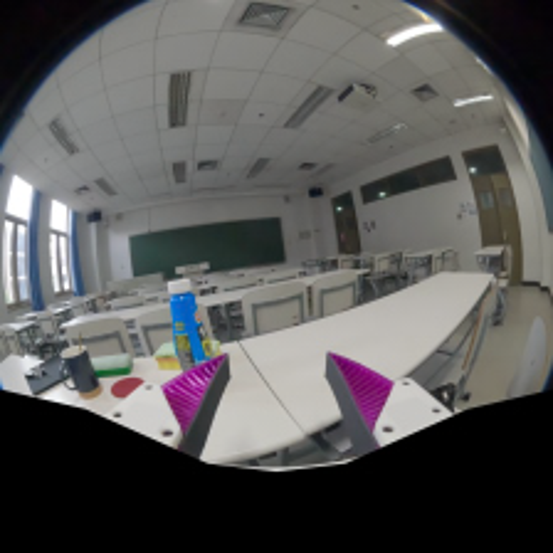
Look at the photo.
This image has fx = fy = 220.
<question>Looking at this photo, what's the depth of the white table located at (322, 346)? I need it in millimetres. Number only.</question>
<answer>480</answer>
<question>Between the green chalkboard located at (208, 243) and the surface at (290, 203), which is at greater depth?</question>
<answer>surface at (290, 203)</answer>
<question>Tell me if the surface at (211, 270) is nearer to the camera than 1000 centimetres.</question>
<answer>yes</answer>
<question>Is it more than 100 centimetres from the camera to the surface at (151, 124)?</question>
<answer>yes</answer>
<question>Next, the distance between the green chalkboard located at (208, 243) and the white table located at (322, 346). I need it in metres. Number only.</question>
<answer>5.791</answer>
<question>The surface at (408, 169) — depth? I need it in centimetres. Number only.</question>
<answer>383.1</answer>
